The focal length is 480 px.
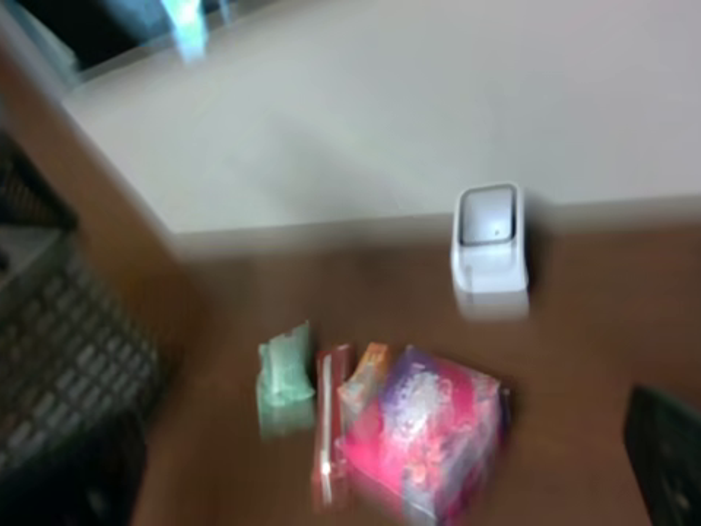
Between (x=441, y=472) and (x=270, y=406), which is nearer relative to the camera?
(x=441, y=472)

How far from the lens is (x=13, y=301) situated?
0.542 metres

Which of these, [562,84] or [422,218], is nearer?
[562,84]

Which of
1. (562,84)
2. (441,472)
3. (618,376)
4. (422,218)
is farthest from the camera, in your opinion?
(422,218)

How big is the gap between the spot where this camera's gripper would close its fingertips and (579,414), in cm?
41.1

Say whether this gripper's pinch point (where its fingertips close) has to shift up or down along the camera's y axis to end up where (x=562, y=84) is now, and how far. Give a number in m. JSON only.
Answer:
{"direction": "up", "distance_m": 0.234}

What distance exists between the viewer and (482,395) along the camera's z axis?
0.424 m

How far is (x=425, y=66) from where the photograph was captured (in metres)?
0.566

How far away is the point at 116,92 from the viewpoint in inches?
34.21

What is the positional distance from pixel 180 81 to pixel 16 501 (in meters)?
0.801

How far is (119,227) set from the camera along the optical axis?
112.3 cm

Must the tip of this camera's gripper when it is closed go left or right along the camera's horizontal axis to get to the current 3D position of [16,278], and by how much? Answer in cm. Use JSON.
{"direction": "left", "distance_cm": 37.6}

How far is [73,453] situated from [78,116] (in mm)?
1086

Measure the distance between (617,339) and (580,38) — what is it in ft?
1.019

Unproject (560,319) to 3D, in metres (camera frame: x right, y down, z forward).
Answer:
(0.233, 0.062, 0.513)

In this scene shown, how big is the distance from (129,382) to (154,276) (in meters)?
0.401

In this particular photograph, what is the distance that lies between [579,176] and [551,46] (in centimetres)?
17.3

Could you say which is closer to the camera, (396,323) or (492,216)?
(492,216)

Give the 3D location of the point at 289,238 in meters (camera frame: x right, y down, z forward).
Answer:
(-0.113, -0.046, 0.902)

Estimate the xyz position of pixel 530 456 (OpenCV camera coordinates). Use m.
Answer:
(0.166, 0.177, 0.425)

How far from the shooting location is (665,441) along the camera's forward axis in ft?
0.255

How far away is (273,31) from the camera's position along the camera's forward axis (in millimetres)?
623

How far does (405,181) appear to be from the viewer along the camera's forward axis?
71.6cm

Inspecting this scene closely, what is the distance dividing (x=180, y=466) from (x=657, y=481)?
0.631 metres

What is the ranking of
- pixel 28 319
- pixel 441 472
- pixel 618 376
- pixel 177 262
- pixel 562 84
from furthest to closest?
1. pixel 177 262
2. pixel 28 319
3. pixel 562 84
4. pixel 618 376
5. pixel 441 472

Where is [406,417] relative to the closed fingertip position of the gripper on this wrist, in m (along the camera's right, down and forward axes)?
(0.047, 0.107, 0.339)

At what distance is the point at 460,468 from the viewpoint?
0.398 metres
